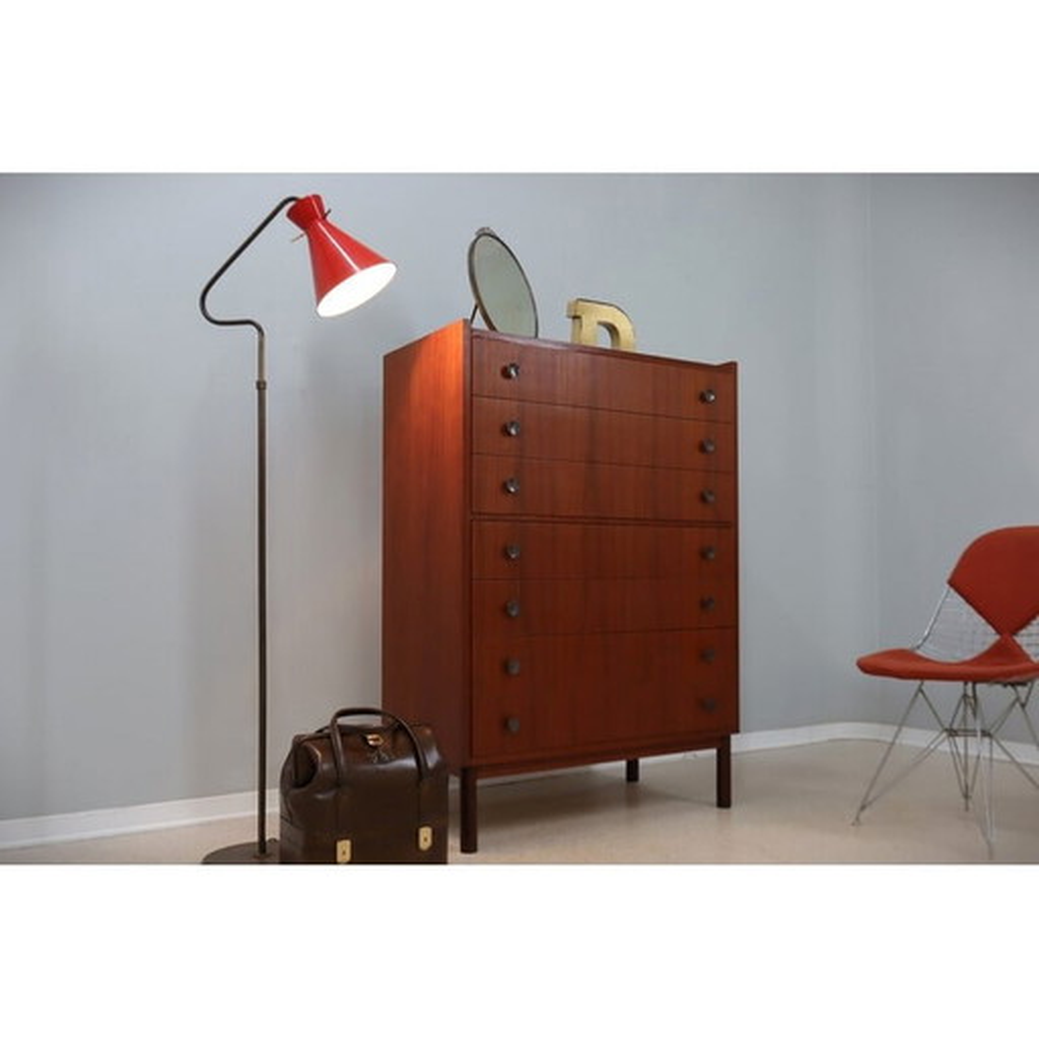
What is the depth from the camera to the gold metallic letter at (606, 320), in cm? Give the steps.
Edges: (568, 319), (634, 328)
Actual size parallel to the image plane ≈ 20.1 cm
Apparent size = √((634 - 568)² + (328 - 319)²) = 67 px
Focal length ≈ 1090 px
Depth = focal length × actual size / apparent size = 1090 × 20.1 / 67 = 327.0 cm
